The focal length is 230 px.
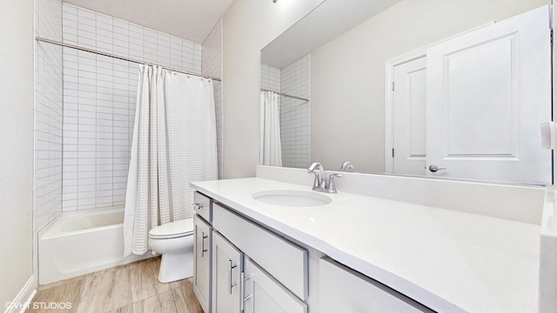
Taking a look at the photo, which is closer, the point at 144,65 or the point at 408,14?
the point at 408,14

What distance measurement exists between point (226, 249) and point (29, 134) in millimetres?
1639

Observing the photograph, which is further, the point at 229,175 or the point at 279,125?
the point at 229,175

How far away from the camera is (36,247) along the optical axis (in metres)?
1.62

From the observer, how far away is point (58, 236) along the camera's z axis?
68.2 inches

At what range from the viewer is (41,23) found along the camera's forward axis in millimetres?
1764

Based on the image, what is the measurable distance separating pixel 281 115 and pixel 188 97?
1.16 meters

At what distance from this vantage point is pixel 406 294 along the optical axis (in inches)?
14.0

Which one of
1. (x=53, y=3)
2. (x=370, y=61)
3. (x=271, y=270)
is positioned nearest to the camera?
(x=271, y=270)

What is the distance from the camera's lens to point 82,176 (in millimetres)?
2375

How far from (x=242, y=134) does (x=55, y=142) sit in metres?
1.71

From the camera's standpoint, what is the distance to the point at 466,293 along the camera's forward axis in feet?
1.03

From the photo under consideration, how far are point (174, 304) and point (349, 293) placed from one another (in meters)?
1.46

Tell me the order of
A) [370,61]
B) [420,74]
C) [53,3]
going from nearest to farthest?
1. [420,74]
2. [370,61]
3. [53,3]

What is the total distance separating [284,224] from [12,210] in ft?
5.52

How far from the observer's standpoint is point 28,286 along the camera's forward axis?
1.47 meters

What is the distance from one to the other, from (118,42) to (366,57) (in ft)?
9.18

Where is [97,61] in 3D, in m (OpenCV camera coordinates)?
(-1.95, -1.03, 2.45)

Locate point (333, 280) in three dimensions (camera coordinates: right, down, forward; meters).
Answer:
(0.12, 0.27, 0.49)

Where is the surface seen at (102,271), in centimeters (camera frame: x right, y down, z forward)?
(-145, 95, 186)

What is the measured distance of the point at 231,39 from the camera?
2.25 m

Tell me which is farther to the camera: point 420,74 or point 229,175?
point 229,175

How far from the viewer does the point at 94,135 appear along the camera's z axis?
2.44m
